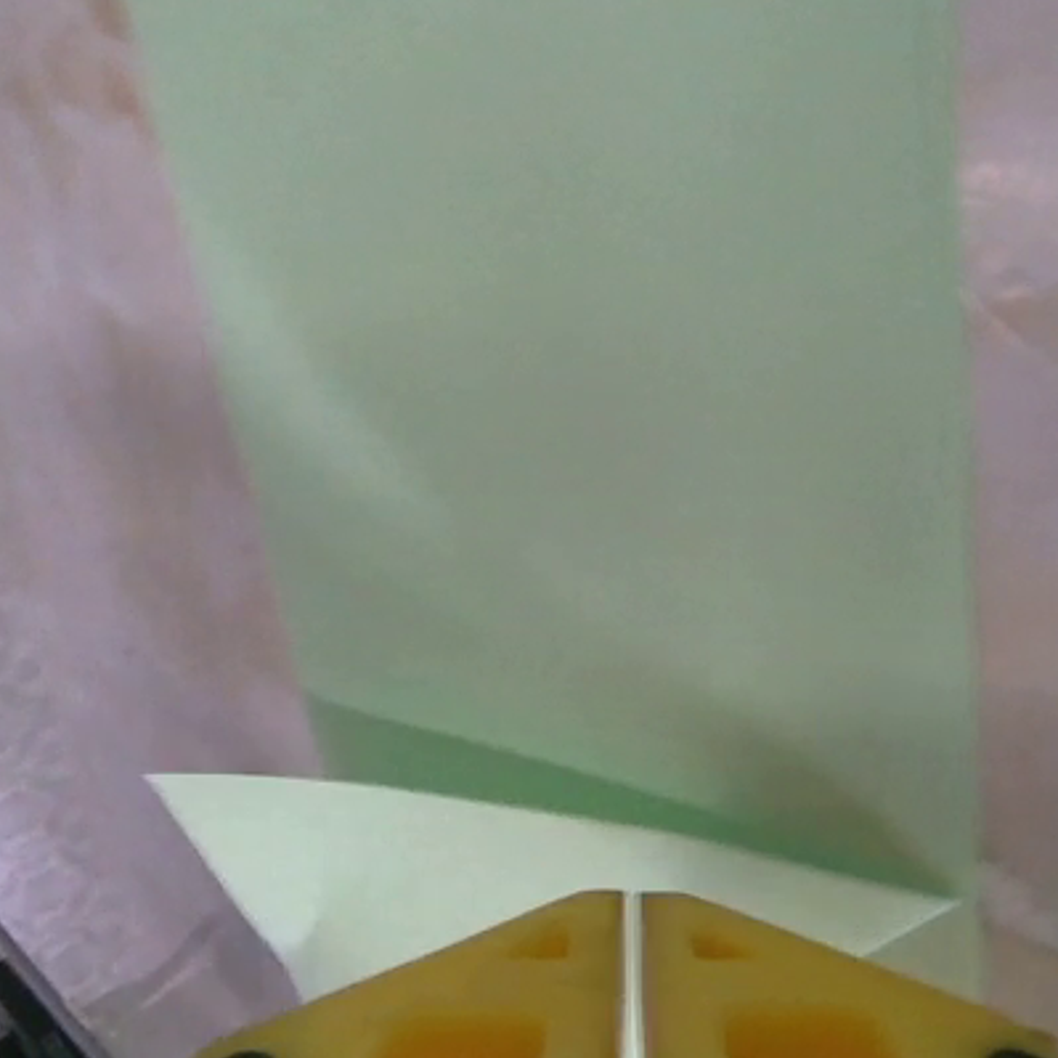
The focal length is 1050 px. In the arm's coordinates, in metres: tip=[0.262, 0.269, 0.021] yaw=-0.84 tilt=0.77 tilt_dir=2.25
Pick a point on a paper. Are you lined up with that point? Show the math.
Paper: at (568, 194)
Where the gripper would land, going straight down: (713, 881)
Error right in the picture ~ -0.018 m
Error up in the picture ~ 0.062 m
Picture right, in the arm's axes = (cos(yaw), sin(yaw)) = (cos(-0.84), sin(-0.84)) = (0.667, -0.745)
Picture up, in the arm's axes = (-sin(yaw), cos(yaw)) = (0.745, 0.667)
Move = error right * picture right + error up * picture up = -0.018 * (0.667, -0.745) + 0.062 * (0.745, 0.667) = (0.034, 0.055) m
Target = tip + move = (0.262, 0.269) + (0.034, 0.055) = (0.296, 0.324) m
Distance to move = sqrt(0.034**2 + 0.055**2) = 0.065 m
Lined up (within 0.02 m)? 0.065 >= 0.02, so no
